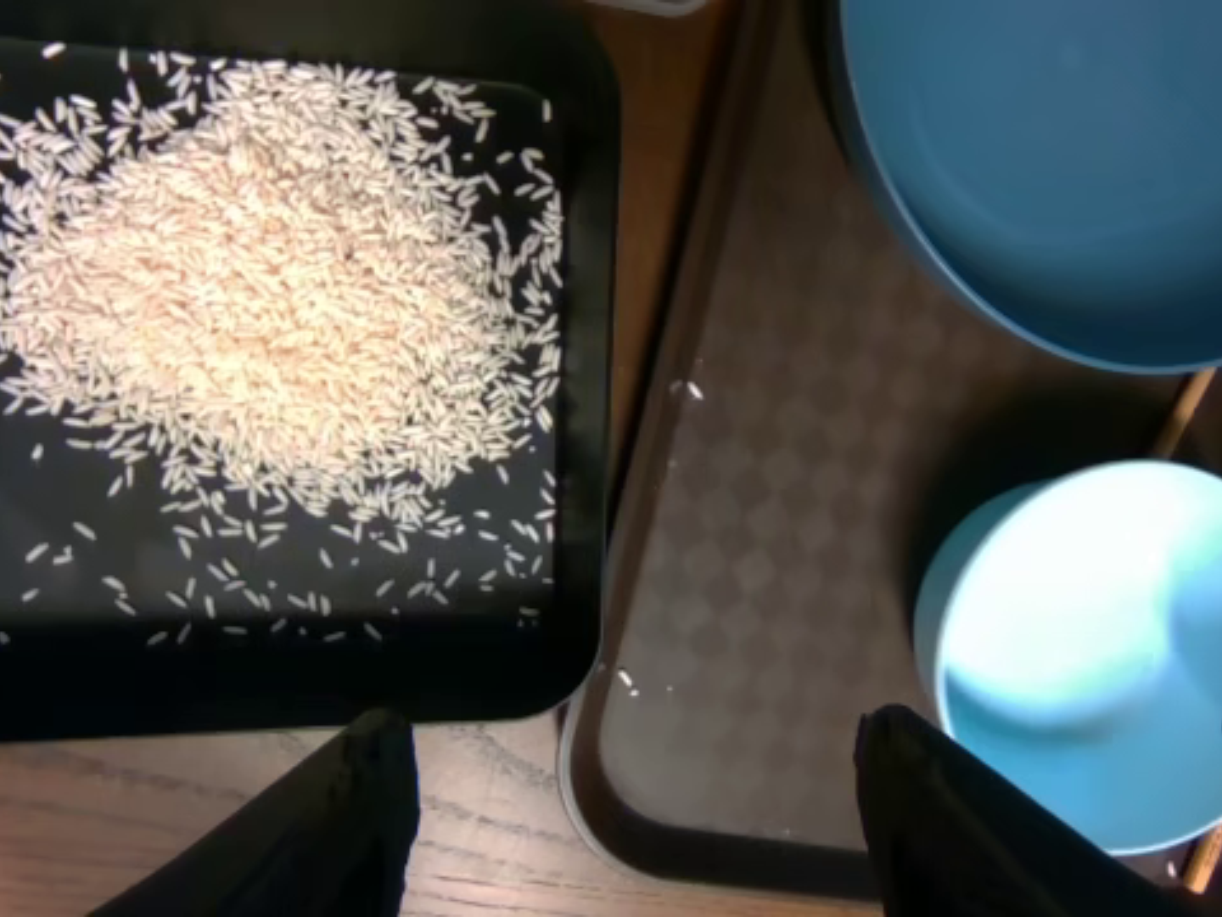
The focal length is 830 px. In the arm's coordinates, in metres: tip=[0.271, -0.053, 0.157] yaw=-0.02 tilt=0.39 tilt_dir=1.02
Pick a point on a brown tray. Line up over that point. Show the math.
Brown tray: at (854, 408)
Where the gripper would land: (518, 505)
Error right in the image ≈ 0.109 m
Error up in the image ≈ 0.030 m
Image right, in the arm's axes = (cos(yaw), sin(yaw)) = (cos(-0.02), sin(-0.02)) = (1.000, -0.020)
Image up, in the arm's axes = (-sin(yaw), cos(yaw)) = (0.020, 1.000)
Move = error right × image right + error up × image up = 0.109 × (1.000, -0.020) + 0.030 × (0.020, 1.000) = (0.110, 0.028) m
New position = tip + move = (0.271, -0.053) + (0.110, 0.028) = (0.381, -0.025) m
Distance to move = √(0.110² + 0.028²) = 0.114 m
Lined up to begin with (within 0.02 m)? 0.114 ≥ 0.02, so no
